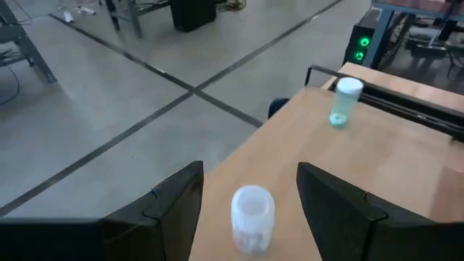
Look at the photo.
Prompt: How much reach is still needed along the approach axis to get level with the bottle at column 350, row 85?
Response: 7.0 inches

Prompt: Which way and how far, horizontally and vertically, to line the fingers up with the bottle at column 350, row 85?
Response: Right by 4.9 inches / up by 0.5 inches

